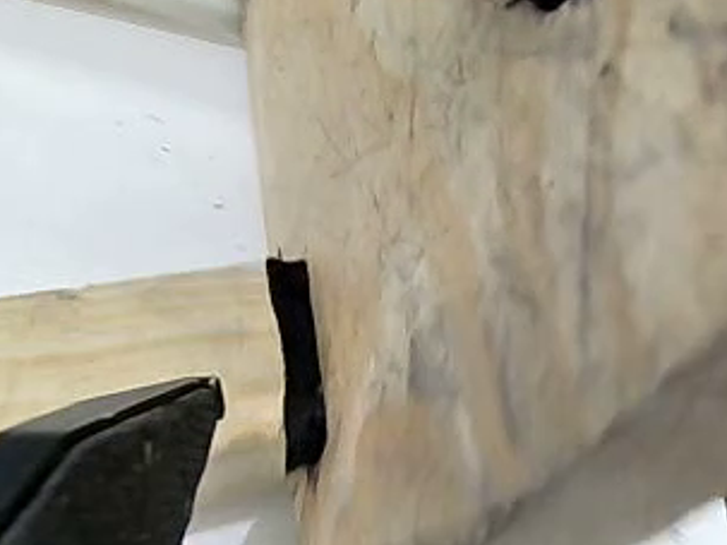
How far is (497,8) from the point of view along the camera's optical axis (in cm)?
7.3

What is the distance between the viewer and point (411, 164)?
0.293 ft

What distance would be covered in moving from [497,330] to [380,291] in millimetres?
33

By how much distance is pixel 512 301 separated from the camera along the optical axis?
0.06 m

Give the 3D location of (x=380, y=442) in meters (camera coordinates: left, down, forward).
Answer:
(-0.002, 0.022, 0.094)

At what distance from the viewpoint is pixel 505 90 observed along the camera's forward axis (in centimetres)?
6.8

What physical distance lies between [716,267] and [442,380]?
3.2 cm

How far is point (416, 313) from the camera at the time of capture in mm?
82

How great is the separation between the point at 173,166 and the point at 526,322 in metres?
0.16

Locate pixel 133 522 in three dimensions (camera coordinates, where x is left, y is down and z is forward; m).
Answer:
(0.025, 0.027, 0.081)

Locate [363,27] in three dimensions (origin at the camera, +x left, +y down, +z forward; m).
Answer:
(-0.001, -0.035, 0.111)

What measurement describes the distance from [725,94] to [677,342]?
17 millimetres

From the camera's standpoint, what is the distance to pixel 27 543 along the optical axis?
0.06 m

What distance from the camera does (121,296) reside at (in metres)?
0.14

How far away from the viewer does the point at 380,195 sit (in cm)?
9.8

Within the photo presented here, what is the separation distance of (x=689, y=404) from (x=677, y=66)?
0.083 feet

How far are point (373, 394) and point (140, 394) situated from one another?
0.03 meters

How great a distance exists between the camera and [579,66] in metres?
0.06
